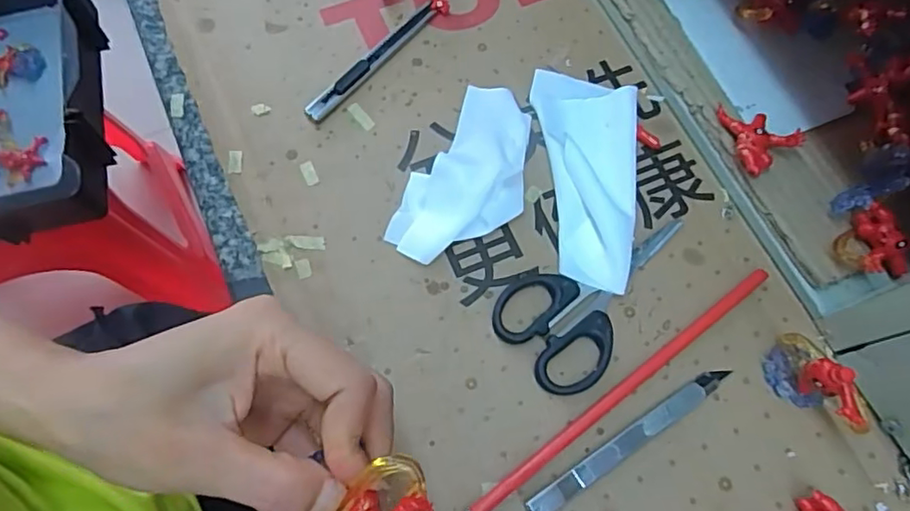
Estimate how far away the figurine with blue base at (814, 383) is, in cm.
30.7
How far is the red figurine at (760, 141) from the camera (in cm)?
35.3
